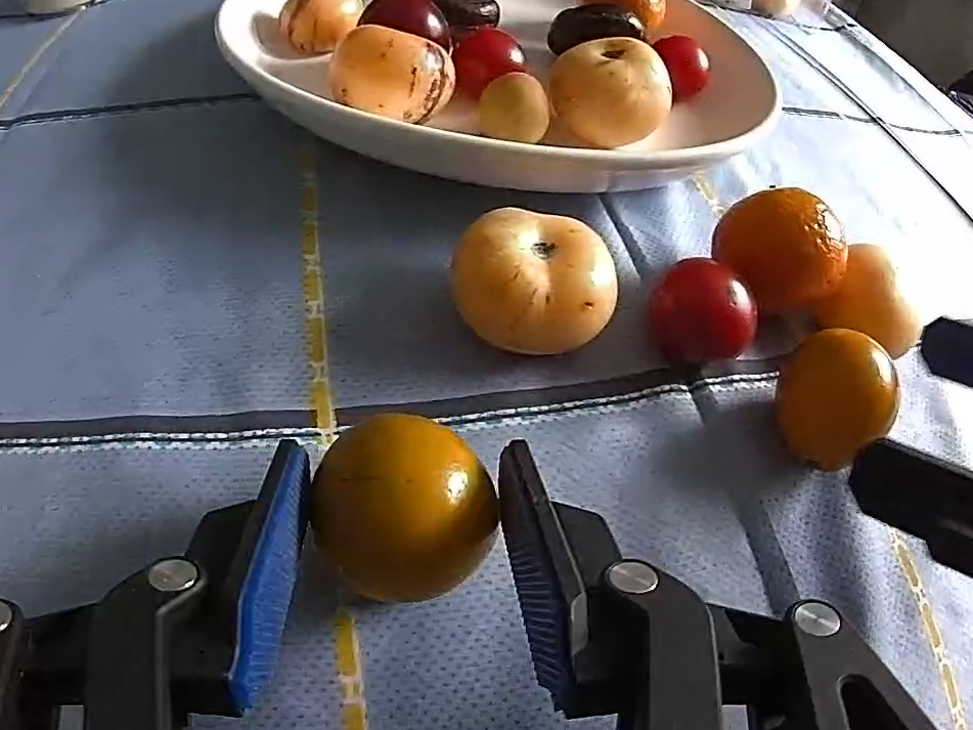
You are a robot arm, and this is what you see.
(1) If the image were mirrored left-to-right, which side would the red fruit located at (700, 309) be on relative to the pale apple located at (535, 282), left or right?
Solution: Left
(2) If you number the objects in this photo along a horizontal line so that the pale apple gets a larger number than the red fruit located at (700, 309), do you start counting from the right or left?
Solution: Right
